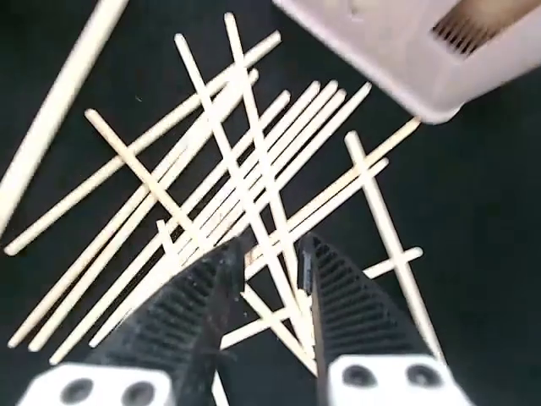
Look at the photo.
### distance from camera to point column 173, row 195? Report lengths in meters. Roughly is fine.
~0.21 m

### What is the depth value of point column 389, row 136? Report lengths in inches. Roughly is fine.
~9 in

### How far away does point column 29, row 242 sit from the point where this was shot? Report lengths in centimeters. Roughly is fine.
~21 cm

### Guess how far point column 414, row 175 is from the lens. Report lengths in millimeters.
~228 mm

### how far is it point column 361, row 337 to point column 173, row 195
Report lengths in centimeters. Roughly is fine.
~15 cm

